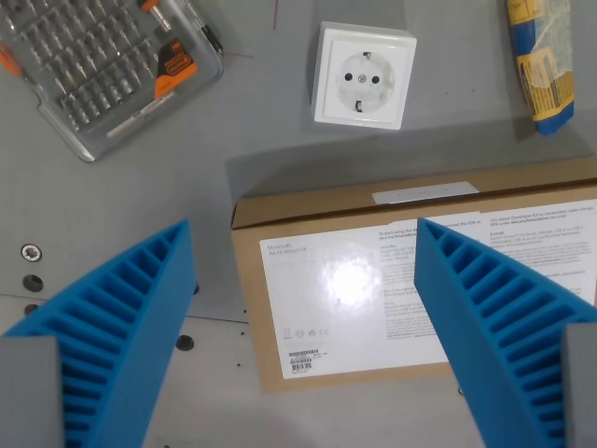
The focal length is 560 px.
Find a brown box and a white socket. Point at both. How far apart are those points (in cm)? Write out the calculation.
Brown box: at (564, 181), depth ≈ 40.0 cm
White socket: at (364, 69), depth ≈ 39.1 cm
Offset across the image ≈ 16.1 cm
Depth offset = 40.0 − 39.1 = 0.9 cm
Total distance = √(offset across the image² + depth offset²) = √(16.1² + 0.9²) = 16.1 cm
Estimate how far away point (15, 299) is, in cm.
50.7
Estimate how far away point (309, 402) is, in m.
0.561
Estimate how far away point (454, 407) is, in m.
0.565
